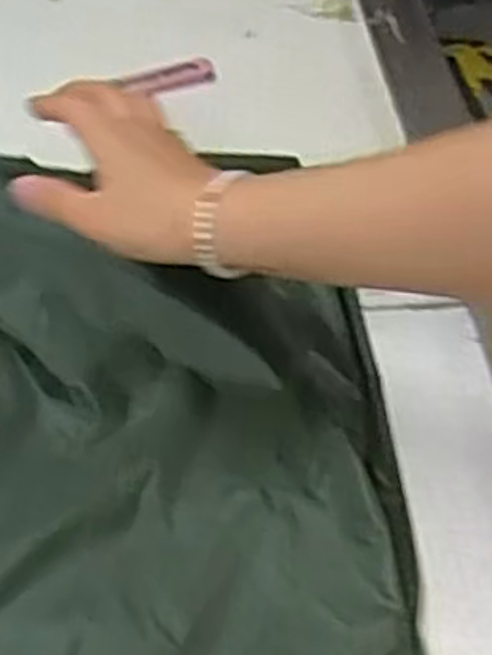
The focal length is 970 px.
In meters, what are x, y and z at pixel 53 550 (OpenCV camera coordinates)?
(-0.094, 0.109, 0.462)

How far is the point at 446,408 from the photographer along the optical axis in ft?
1.798

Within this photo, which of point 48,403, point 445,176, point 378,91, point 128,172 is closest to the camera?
point 445,176

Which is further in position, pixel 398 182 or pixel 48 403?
pixel 48 403

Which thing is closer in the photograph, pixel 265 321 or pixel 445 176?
pixel 445 176

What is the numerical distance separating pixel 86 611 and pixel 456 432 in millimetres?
223

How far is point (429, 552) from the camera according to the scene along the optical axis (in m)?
0.482

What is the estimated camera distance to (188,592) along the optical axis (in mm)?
452

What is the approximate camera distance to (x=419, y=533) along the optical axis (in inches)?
19.16

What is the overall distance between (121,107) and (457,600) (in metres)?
0.294

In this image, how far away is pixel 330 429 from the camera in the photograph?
50.5 cm

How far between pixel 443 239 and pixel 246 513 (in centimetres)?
17.2

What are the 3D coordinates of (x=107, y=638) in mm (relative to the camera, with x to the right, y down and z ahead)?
(-63, 143, 437)

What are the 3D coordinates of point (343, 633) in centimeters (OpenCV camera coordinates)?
(4.3, 13.6, 43.3)

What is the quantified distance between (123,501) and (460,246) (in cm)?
20.7

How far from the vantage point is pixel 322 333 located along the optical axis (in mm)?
557

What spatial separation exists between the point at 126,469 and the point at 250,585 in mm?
88

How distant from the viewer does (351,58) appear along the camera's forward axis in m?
0.745

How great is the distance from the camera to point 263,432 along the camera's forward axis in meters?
0.510

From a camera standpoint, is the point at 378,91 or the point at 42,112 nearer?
the point at 42,112

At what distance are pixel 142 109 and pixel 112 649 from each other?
10.54 inches

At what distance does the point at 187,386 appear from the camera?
523 millimetres

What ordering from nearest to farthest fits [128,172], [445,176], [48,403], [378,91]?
[445,176]
[128,172]
[48,403]
[378,91]
